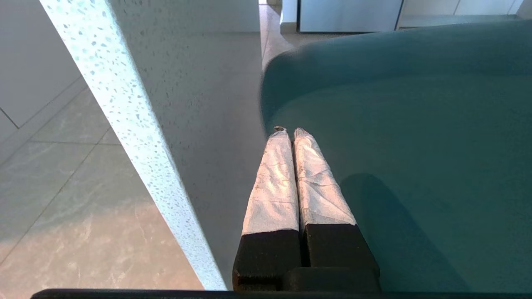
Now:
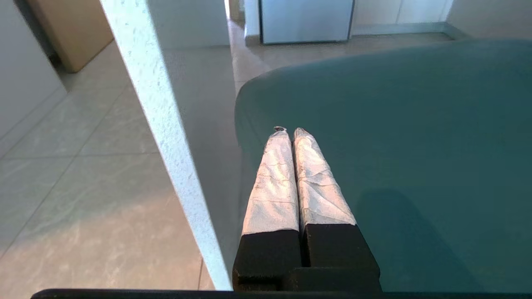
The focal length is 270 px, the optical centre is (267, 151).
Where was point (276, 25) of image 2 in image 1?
[314, 13]
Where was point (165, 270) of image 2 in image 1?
[171, 282]
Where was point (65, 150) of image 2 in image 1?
[87, 136]
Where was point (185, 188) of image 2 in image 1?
[182, 230]
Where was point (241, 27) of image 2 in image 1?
[277, 13]
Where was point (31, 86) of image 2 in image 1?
[60, 68]
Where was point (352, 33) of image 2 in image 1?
[400, 25]
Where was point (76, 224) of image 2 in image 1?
[89, 218]
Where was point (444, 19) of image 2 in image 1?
[514, 11]
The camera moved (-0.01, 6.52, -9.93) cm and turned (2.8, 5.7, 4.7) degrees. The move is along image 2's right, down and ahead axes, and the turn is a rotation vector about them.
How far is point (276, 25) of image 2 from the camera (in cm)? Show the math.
Same point in image 1: (314, 13)
Lens distortion: small
With the camera's turn undone = (314, 13) rotated by (-2.8, -5.7, -4.7) degrees = (275, 28)
Disparity in y = 28 - 25 = 3 px, too small to triangulate
Estimated depth ≈ 185.1 cm
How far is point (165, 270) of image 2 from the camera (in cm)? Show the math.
Same point in image 1: (171, 282)
Lens distortion: small
With the camera's turn undone = (171, 282) rotated by (-2.8, -5.7, -4.7) degrees = (149, 314)
Disparity in y = 314 - 270 = 44 px
Pixels from centre = 314 - 151 = 163 px
Depth = (focal length × move down - pixels from centre × move ahead) / disparity = (270 × 6.52 - 163 × (-9.93)) / 44 = (1760.4 - (-1618.59)) / 44 = 3378.99 / 44 = 76.8 cm
